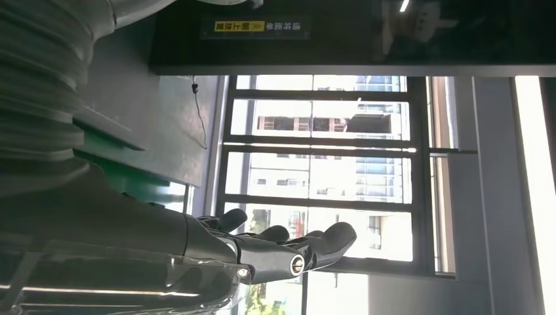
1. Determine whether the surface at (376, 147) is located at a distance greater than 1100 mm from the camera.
yes
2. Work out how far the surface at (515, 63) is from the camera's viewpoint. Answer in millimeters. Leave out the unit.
443
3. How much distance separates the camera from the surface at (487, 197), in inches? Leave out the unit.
83.3
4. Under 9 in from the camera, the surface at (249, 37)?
no
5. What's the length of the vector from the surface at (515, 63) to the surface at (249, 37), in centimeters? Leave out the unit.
43.7
